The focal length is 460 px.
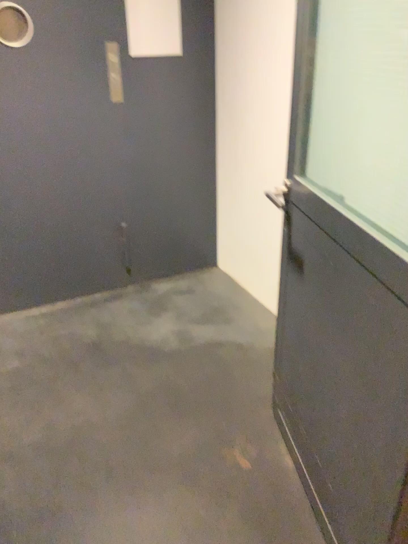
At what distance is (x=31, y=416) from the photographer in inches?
78.1

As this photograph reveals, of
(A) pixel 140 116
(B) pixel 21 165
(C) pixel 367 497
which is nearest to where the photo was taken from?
(C) pixel 367 497

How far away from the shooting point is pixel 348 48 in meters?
1.04

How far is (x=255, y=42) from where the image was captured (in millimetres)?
2330

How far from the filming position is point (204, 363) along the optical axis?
229 cm

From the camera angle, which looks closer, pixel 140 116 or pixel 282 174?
pixel 282 174

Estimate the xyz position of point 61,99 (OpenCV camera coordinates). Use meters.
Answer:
(-0.76, -0.89, 2.44)

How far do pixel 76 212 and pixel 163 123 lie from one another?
0.74 metres

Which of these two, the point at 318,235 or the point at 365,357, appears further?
the point at 318,235

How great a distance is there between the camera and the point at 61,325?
104 inches

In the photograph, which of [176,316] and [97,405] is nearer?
[97,405]

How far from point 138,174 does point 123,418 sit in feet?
4.82

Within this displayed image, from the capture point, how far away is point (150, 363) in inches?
90.5

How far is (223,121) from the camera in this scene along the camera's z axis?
277 cm

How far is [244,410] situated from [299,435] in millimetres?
416

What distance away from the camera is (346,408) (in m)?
1.18

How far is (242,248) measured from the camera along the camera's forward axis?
2.91 meters

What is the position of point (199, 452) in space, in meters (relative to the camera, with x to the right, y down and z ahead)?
(-0.01, 0.73, 1.77)

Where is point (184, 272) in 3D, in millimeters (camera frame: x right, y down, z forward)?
(-128, 42, 3213)

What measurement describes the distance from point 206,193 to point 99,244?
2.53ft

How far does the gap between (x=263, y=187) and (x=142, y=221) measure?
838 millimetres

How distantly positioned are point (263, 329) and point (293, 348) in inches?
38.2

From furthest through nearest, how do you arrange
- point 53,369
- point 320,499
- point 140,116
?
1. point 140,116
2. point 53,369
3. point 320,499
